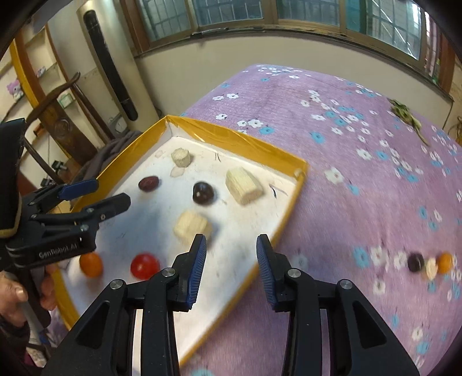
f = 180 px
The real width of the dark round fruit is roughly 24 millimetres.
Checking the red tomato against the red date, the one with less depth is the red tomato.
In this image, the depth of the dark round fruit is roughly 192 millimetres.
